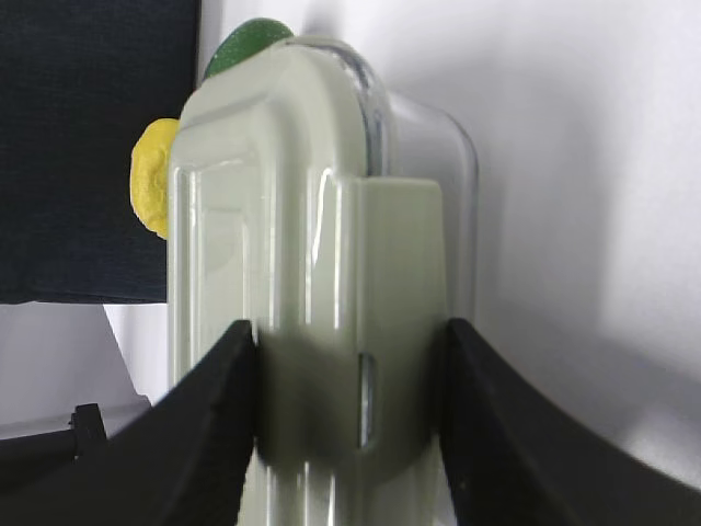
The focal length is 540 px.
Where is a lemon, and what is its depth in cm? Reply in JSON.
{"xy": [149, 153], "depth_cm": 29.1}
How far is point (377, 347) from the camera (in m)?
0.097
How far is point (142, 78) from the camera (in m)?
0.323
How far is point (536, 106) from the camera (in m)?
0.129
